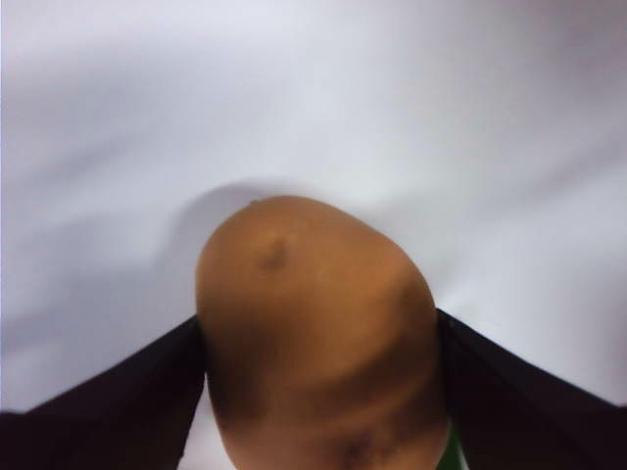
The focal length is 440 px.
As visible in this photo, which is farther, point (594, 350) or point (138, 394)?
point (594, 350)

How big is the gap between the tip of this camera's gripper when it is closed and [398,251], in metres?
0.039

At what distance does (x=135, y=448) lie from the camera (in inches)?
3.38

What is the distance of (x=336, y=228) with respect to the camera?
132 mm

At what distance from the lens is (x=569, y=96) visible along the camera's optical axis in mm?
196

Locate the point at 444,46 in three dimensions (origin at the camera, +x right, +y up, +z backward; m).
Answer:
(0.053, 0.081, -0.191)

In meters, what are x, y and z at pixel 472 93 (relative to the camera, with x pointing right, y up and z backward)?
(0.066, 0.062, -0.194)

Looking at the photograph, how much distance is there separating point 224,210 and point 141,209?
0.094ft

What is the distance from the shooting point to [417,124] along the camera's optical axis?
0.609 feet

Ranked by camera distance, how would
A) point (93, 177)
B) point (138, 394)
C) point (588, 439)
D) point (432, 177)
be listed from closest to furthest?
point (588, 439), point (138, 394), point (93, 177), point (432, 177)

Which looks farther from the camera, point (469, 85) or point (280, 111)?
point (469, 85)

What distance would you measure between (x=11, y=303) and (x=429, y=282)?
0.150 meters

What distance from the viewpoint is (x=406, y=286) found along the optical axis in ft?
0.400

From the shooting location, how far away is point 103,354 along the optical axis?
15.1 cm

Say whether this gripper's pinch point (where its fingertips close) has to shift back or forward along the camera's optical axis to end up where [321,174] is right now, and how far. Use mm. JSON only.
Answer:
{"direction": "forward", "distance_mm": 40}

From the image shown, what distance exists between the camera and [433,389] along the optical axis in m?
0.114

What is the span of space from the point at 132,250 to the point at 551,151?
178 millimetres

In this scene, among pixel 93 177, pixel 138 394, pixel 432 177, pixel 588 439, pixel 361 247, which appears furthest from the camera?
pixel 432 177

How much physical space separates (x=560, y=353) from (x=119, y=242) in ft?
0.612

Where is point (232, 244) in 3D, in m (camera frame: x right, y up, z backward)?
(-0.024, -0.002, -0.119)

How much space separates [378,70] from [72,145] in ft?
0.388

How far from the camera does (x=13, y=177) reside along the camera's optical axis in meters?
0.148

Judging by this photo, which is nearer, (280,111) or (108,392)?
(108,392)

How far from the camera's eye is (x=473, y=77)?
19.4 centimetres

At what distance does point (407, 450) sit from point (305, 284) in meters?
0.046

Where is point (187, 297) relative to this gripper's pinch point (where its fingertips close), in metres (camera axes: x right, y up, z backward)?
(-0.048, 0.005, -0.027)

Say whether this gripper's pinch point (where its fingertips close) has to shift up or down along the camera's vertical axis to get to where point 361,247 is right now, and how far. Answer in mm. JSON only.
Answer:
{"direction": "up", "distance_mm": 24}
